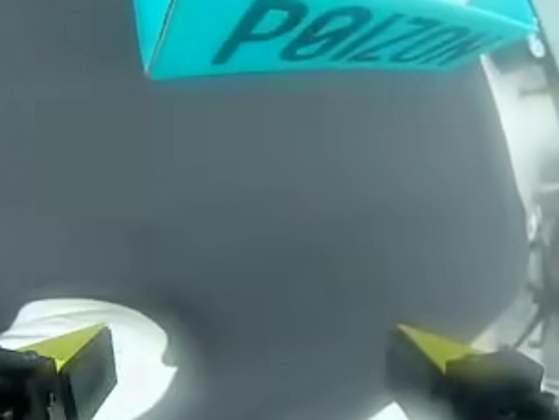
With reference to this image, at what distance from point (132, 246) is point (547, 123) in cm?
276.0

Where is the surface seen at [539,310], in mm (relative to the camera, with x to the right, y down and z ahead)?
(1530, 607, 1845)

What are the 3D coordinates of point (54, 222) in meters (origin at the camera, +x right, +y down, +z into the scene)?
(-0.174, 0.012, 0.264)

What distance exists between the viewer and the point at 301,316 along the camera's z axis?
1.163ft

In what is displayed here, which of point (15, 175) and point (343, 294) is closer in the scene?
point (15, 175)

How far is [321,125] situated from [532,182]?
2.165 m

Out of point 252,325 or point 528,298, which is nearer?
point 252,325

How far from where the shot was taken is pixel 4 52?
0.246 meters

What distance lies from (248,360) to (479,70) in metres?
0.526

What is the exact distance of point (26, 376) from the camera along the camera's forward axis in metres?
0.061

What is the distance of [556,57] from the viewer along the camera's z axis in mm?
2116

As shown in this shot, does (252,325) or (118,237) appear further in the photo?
(252,325)

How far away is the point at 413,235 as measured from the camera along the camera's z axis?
0.424 m

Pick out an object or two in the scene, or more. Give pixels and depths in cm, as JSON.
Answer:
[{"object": "teal box", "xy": [325, 30], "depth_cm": 28.0}]

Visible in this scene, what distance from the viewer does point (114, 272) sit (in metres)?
0.283

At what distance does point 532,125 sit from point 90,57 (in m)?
2.513

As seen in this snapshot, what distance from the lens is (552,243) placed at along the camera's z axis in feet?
6.473

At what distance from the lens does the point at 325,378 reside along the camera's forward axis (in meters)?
0.362
